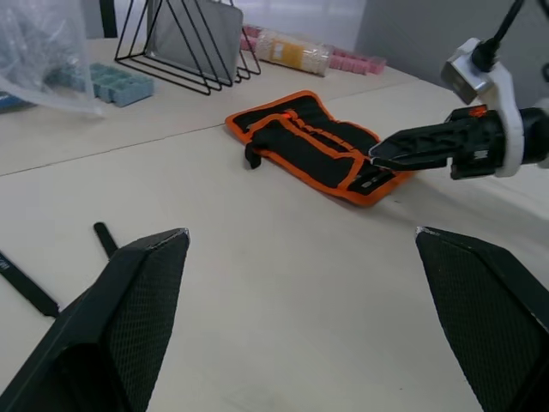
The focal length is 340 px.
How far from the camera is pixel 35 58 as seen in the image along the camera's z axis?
1.103 feet

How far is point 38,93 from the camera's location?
0.354m

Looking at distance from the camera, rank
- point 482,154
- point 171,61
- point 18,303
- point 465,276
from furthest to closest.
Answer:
point 171,61
point 482,154
point 18,303
point 465,276

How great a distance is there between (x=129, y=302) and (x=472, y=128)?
0.306m

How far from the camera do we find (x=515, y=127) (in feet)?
0.896

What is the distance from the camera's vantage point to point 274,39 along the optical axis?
0.634 meters

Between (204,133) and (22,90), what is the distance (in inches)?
7.59

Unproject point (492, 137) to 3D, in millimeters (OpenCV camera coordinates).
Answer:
(184, -57, 282)

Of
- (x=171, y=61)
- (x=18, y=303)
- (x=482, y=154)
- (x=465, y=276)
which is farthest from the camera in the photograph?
(x=171, y=61)

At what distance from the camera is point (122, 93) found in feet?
1.362

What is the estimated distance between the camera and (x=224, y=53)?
1.664ft

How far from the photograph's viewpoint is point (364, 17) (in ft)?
3.077

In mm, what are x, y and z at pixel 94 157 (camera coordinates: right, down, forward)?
(-184, -49, 343)

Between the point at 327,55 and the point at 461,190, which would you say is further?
the point at 327,55

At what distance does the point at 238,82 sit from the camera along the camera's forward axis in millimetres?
573

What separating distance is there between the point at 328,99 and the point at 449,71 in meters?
0.282

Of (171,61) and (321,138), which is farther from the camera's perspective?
(171,61)

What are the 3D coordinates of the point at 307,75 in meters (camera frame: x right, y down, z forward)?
(0.064, -0.254, 0.663)

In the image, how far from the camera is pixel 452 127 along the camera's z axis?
28.8 cm

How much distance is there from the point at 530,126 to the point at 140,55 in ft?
1.894

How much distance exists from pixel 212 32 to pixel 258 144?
0.789 feet

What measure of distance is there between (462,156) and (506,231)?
10.3cm
